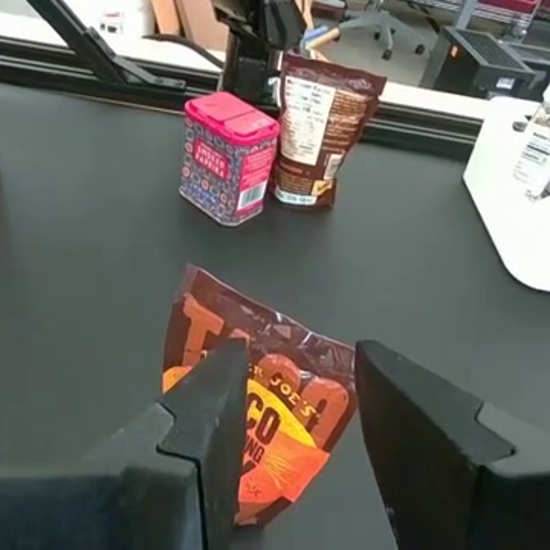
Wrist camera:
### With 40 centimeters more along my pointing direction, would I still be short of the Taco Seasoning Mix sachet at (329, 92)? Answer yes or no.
no

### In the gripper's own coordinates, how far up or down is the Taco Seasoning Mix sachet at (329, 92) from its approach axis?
5.5 centimeters up

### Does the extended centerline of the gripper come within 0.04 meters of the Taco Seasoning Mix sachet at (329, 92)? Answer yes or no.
no

